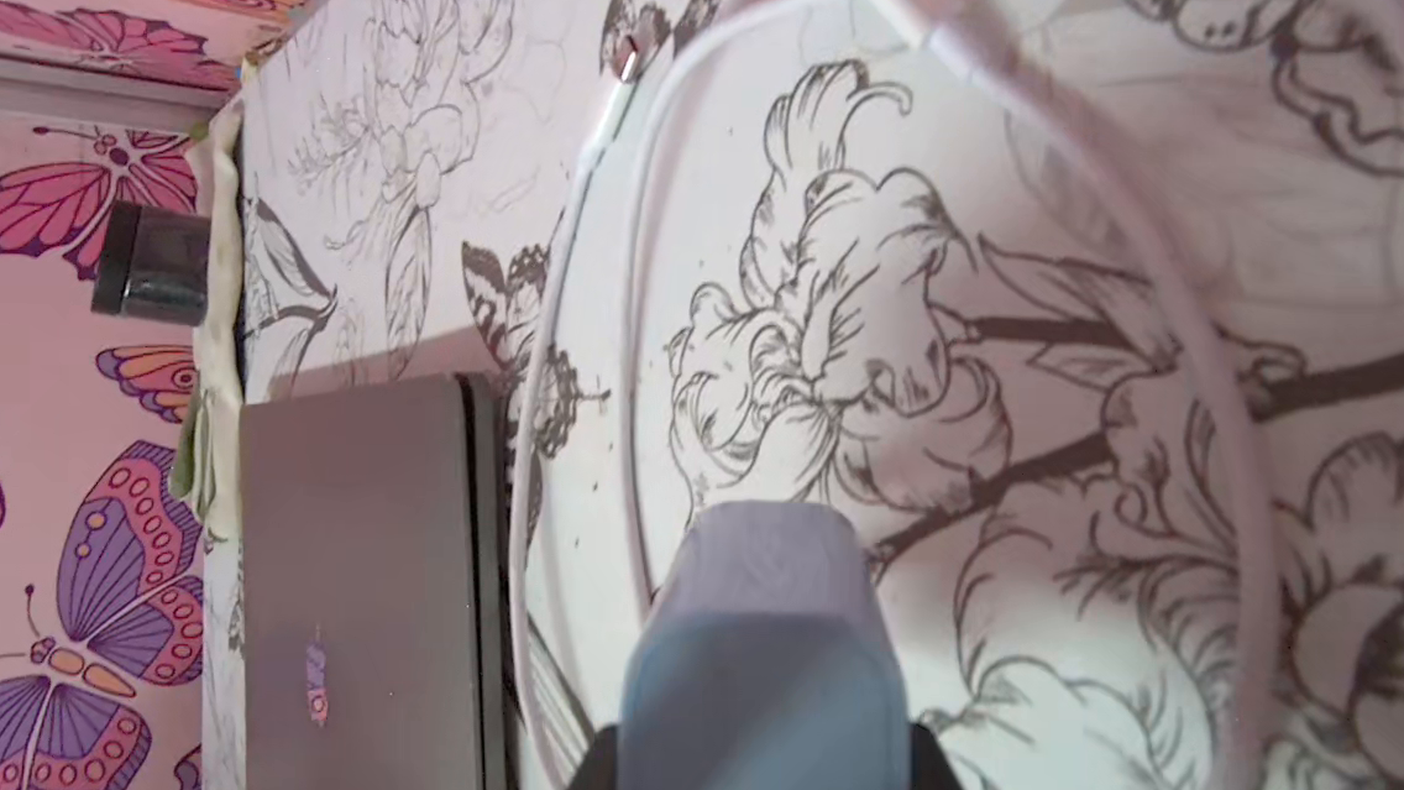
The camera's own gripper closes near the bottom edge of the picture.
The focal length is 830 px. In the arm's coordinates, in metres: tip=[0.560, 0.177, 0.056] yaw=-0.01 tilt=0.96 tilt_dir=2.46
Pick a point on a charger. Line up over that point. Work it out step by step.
Charger: pixel (765, 706)
Going straight down, the gripper lands at: (979, 685)
Error right in the image ≈ 0.012 m (measured parallel to the ground, though from here the point appears left of the landing spot)
Error up in the image ≈ 0.013 m (measured parallel to the ground, though from here the point appears below the landing spot)
Image right, in the arm's axes = (cos(yaw), sin(yaw)) = (cos(-0.01), sin(-0.01)) = (1.000, -0.010)
Image up, in the arm's axes = (-sin(yaw), cos(yaw)) = (0.010, 1.000)
Move = error right × image right + error up × image up = 0.012 × (1.000, -0.010) + 0.013 × (0.010, 1.000) = (0.012, 0.013) m
Goal = tip + move = (0.560, 0.177) + (0.012, 0.013) = (0.572, 0.190) m
Distance to move = √(0.012² + 0.013²) = 0.018 m
Already lined up (within 0.02 m)? 0.018 < 0.02, so yes
